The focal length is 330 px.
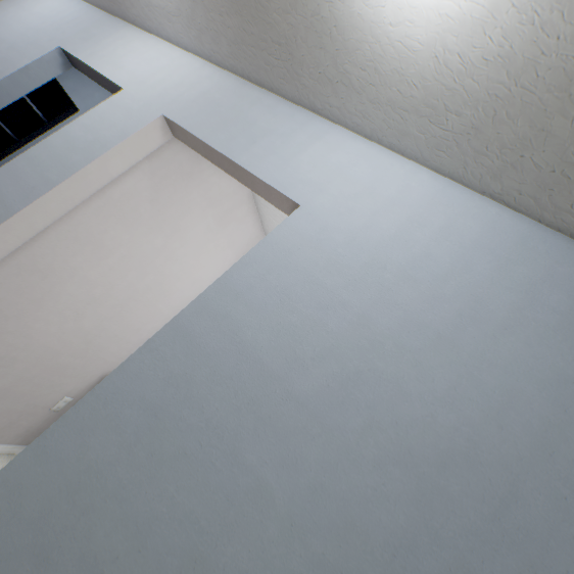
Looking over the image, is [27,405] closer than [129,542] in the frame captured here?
No

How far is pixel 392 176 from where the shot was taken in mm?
1171

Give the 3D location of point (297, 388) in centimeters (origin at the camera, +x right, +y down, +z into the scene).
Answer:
(3, 27, 87)

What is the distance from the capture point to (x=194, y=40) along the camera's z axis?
1.66 meters

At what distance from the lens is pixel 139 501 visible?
0.79 m

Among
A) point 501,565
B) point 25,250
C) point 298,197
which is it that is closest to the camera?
point 501,565

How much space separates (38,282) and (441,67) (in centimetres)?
200

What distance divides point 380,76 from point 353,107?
0.57ft

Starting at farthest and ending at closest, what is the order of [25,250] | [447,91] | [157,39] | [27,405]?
[27,405] → [157,39] → [25,250] → [447,91]

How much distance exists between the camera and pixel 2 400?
6.50 ft

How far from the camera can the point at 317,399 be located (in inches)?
33.3

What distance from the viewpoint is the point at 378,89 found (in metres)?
1.09

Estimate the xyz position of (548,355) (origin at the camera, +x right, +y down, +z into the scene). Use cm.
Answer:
(66, 17, 82)

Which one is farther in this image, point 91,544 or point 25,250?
point 25,250

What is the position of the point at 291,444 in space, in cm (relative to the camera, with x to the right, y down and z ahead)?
(1, 39, 80)

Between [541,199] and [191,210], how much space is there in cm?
186

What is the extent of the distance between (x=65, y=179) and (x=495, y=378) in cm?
174

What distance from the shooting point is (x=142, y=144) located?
1555 millimetres

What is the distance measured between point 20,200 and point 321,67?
1.34m

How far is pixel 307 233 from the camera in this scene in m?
1.10

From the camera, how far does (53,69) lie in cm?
207

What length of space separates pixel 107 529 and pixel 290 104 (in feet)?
5.24

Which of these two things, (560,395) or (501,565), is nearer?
(501,565)
